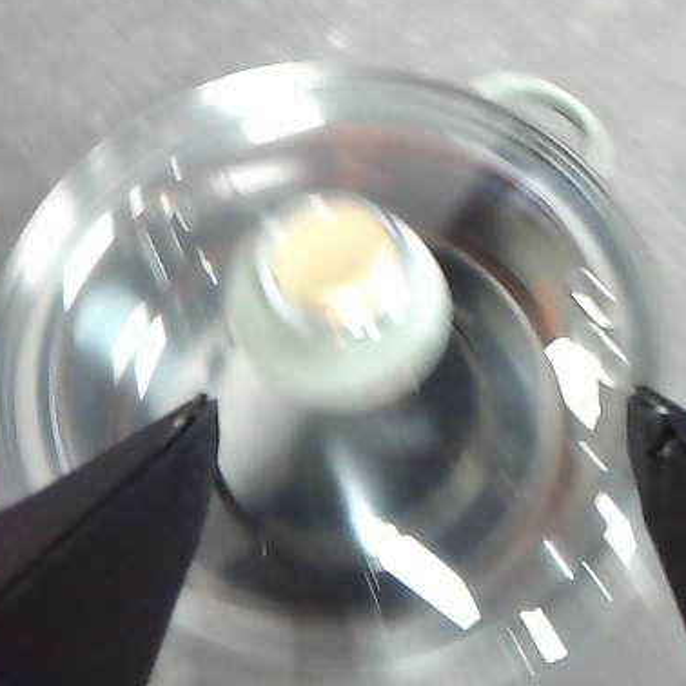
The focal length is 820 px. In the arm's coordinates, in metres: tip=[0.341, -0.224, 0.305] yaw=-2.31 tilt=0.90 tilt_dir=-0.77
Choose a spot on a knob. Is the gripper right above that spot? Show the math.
Knob: at (338, 294)
Spot straight below the gripper: (400, 637)
Offset right in the image ≈ -0.021 m
Offset up in the image ≈ 0.071 m
Image right, in the arm's axes = (cos(yaw), sin(yaw)) = (cos(-2.31), sin(-2.31)) = (-0.674, -0.739)
Image up, in the arm's axes = (-sin(yaw), cos(yaw)) = (0.739, -0.674)
Move = offset right × image right + offset up × image up = -0.021 × (-0.674, -0.739) + 0.071 × (0.739, -0.674) = (0.067, -0.032) m
Target = tip + move = (0.341, -0.224) + (0.067, -0.032) = (0.408, -0.256) m
Length of the move = √(0.067² + (-0.032)²) = 0.074 m
Lined up (within 0.02 m)? 0.074 ≥ 0.02, so no
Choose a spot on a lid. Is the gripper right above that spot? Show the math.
Lid: at (104, 287)
Spot straight below the gripper: (400, 637)
Offset right in the image ≈ -0.117 m
Offset up in the image ≈ 0.109 m
Image right, in the arm's axes = (cos(yaw), sin(yaw)) = (cos(-2.31), sin(-2.31)) = (-0.674, -0.739)
Image up, in the arm's axes = (-sin(yaw), cos(yaw)) = (0.739, -0.674)
Move = offset right × image right + offset up × image up = -0.117 × (-0.674, -0.739) + 0.109 × (0.739, -0.674) = (0.159, 0.013) m
Target = tip + move = (0.341, -0.224) + (0.159, 0.013) = (0.500, -0.211) m
Length of the move = √(0.159² + 0.013²) = 0.160 m
Lined up (within 0.02 m)? 0.160 ≥ 0.02, so no
